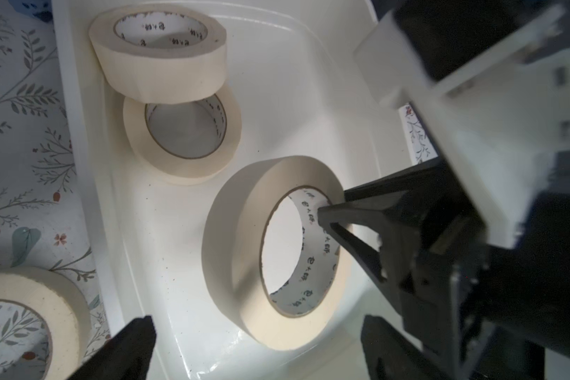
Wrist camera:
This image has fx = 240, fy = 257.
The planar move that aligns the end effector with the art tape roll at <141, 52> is 88 millimetres to the left and 97 millimetres up.
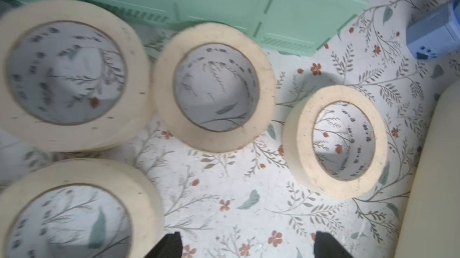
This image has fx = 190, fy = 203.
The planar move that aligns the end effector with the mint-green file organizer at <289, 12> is 41 millimetres to the right and 103 millimetres up.
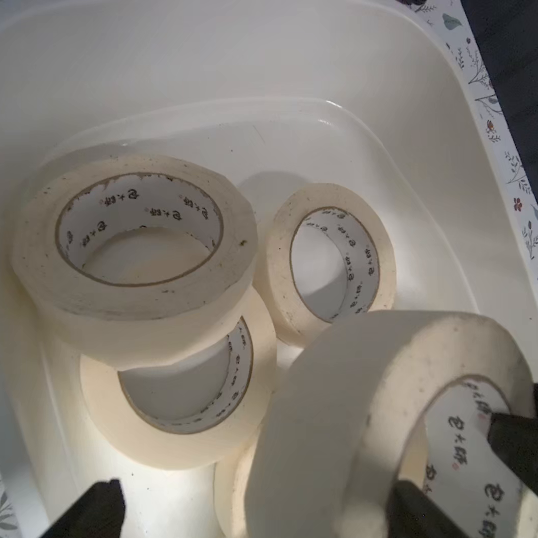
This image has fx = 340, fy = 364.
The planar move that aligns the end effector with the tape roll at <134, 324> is 49 millimetres to the left and 13 millimetres up.
